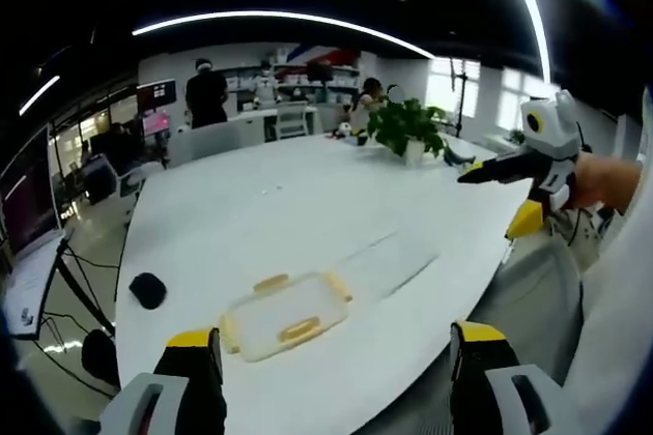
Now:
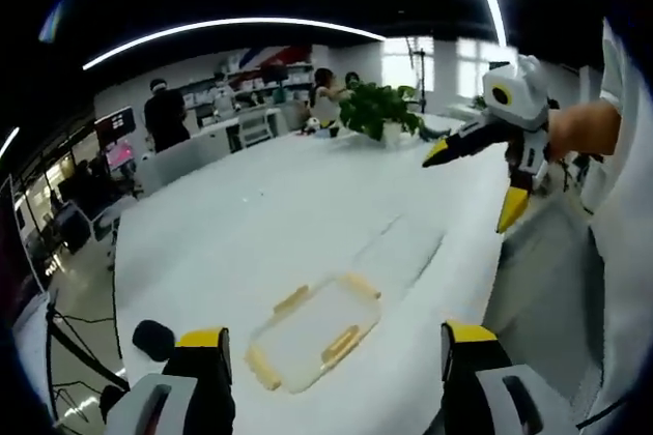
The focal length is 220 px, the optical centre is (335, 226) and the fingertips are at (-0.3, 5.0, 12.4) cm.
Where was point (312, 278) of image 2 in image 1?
[297, 270]
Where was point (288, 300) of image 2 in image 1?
[266, 282]
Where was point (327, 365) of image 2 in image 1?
[283, 344]
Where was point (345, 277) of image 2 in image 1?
[326, 276]
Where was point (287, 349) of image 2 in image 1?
[255, 324]
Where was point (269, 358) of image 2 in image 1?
[237, 328]
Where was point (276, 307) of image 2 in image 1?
[255, 285]
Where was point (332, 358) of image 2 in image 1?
[288, 340]
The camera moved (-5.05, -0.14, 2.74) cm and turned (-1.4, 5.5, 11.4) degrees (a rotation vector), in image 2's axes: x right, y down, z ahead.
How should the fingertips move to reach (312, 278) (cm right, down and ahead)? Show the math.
In image 1: (297, 270)
Lens distortion: small
Without the rotation = (297, 270) rotated by (1.4, -5.5, -11.4) degrees = (284, 274)
Shift in x = 284 - 312 = -28 px
Pixels from centre = 284 - 335 = -51 px
Depth = (focal length · move right - pixels from centre · move ahead) / shift = (220 · (-5.05) - (-51) · 2.74) / (-28) = (-1111 - (-139.74)) / (-28) = -971.26 / (-28) = 34.7 cm
Right of the camera = (x - centre x) · depth / focal length = (312 - 335) · 34.7 / 220 = -3.6 cm
Down from the camera = (y - centre y) · depth / focal length = (278 - 226) · 34.7 / 220 = 8.2 cm
From the fingertips = (right, down, depth) - fingertips = (-3.6, 8.2, 34.7) - (-0.3, 5.0, 12.4) = (-3.3, 3.2, 22.3) cm
Is that point where the fingertips would close? no
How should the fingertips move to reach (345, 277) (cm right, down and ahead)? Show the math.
In image 1: (326, 276)
Lens distortion: small
Without the rotation = (326, 276) rotated by (1.4, -5.5, -11.4) degrees = (315, 274)
Shift in x = 315 - 345 = -30 px
Pixels from centre = 315 - 335 = -20 px
Depth = (focal length · move right - pixels from centre · move ahead) / shift = (220 · (-5.05) - (-20) · 2.74) / (-30) = (-1111 - (-54.8)) / (-30) = -1056.2 / (-30) = 35.2 cm
Right of the camera = (x - centre x) · depth / focal length = (345 - 335) · 35.2 / 220 = 1.6 cm
Down from the camera = (y - centre y) · depth / focal length = (277 - 226) · 35.2 / 220 = 8.2 cm
From the fingertips = (right, down, depth) - fingertips = (1.6, 8.2, 35.2) - (-0.3, 5.0, 12.4) = (1.9, 3.2, 22.8) cm
Is that point where the fingertips would close? no
